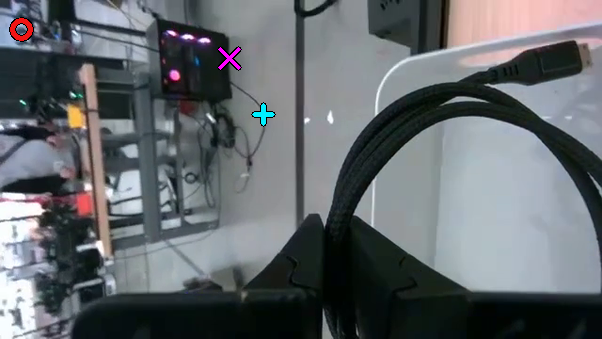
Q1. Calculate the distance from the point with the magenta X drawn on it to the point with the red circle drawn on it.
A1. ~165 centimetres

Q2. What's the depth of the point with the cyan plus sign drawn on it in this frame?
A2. ~191 centimetres

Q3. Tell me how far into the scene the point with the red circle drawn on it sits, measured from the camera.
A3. ~231 centimetres

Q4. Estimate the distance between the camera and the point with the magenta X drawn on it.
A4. ~220 centimetres

